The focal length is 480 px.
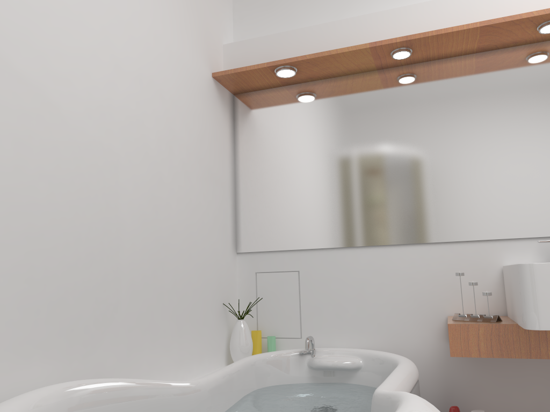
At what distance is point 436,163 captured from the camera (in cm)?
225

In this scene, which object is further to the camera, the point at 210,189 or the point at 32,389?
the point at 210,189

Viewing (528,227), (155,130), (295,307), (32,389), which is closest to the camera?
(32,389)

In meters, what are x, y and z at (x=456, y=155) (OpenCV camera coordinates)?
(0.85, -0.24, 2.23)

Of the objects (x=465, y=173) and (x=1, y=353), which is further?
(x=465, y=173)

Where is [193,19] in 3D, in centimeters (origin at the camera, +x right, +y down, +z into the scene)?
(-39, -90, 228)

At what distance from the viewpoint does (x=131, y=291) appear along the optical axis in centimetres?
168

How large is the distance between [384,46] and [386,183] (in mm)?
633

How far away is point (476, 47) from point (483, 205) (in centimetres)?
73

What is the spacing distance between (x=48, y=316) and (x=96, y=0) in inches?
41.4

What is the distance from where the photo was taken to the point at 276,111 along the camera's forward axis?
257 centimetres

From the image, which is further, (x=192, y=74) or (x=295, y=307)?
(x=295, y=307)

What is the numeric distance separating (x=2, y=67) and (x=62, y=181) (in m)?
0.34

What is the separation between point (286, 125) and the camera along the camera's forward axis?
2.54 meters

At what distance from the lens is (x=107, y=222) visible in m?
1.59

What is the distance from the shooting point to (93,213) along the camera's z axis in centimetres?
152

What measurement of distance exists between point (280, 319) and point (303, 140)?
929 millimetres

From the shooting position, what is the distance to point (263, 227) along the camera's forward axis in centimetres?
250

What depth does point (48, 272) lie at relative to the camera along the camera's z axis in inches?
52.5

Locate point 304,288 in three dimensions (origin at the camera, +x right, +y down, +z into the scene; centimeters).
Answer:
(15, 42, 239)

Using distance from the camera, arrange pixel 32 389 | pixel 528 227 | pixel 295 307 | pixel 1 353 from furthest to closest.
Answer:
1. pixel 295 307
2. pixel 528 227
3. pixel 32 389
4. pixel 1 353

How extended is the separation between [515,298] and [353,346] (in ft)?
2.65

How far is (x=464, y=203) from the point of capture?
2186 millimetres
